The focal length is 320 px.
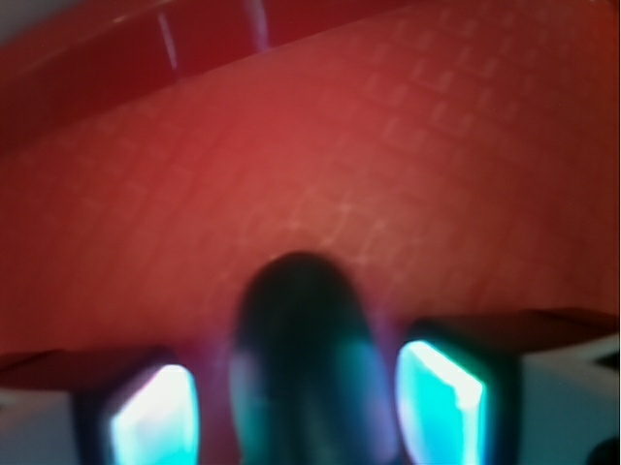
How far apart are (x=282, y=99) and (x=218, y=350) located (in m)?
0.062

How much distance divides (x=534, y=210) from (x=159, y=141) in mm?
95

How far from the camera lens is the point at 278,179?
79 mm

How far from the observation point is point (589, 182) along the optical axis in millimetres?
76

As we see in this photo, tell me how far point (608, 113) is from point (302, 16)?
0.087m

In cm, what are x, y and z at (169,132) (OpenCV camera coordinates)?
(-3.2, -2.7, 8.0)

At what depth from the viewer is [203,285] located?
7.7 centimetres

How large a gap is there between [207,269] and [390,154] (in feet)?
0.174

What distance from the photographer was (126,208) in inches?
3.12

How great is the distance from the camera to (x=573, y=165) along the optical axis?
0.076 metres

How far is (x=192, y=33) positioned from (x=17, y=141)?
0.055 m

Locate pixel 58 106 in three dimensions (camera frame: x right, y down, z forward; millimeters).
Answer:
(-61, -34, 77)

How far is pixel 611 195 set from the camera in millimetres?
75

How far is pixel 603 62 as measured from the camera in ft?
0.254

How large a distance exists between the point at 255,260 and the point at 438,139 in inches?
2.13

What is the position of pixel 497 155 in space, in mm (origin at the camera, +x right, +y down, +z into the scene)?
(51, -20, 77)

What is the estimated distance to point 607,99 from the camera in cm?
7.7

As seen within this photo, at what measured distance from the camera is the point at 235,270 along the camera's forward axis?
0.077 meters
